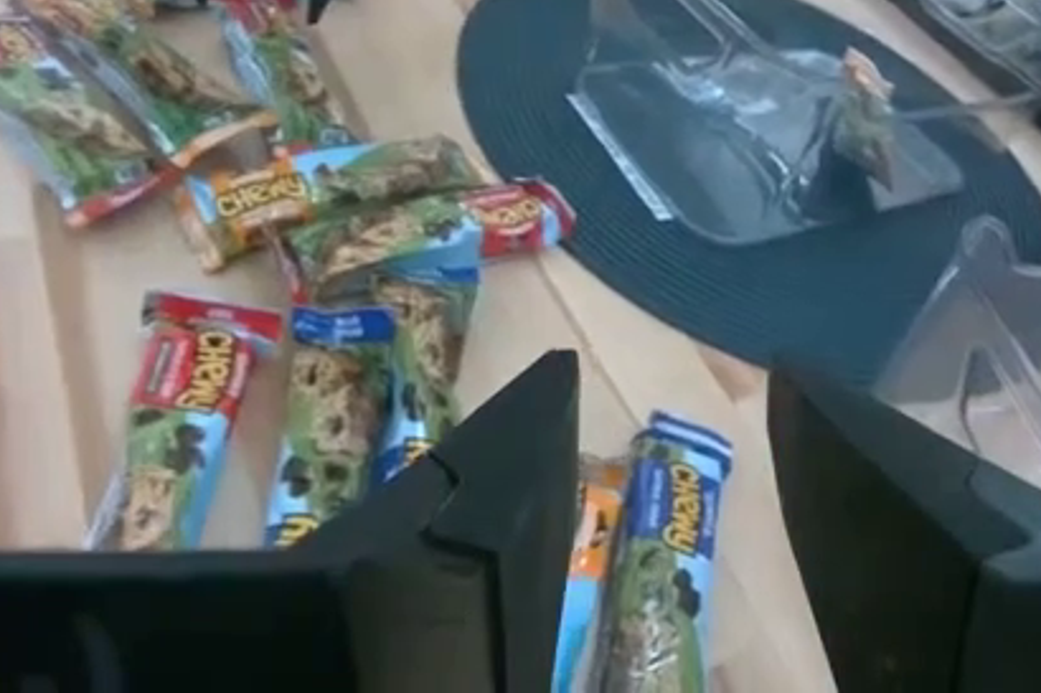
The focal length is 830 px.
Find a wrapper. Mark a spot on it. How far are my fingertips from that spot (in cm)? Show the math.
Where the fingertips would meet: pixel (678, 383), depth ≈ 10.9 cm
Wrapper: pixel (74, 143), depth ≈ 30.6 cm
Forward = object depth − fingertip depth = 30.6 − 10.9 = 19.7 cm
Right of the fingertips ≈ -20.6 cm
Down from the fingertips ≈ -5.6 cm
Total distance = √(forward² + right² + down²) = √(19.7² + (-20.6)² + (-5.6)²) = 29.0 cm
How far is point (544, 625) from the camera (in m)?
0.079
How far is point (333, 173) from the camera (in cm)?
32.9
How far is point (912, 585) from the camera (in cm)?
6.7
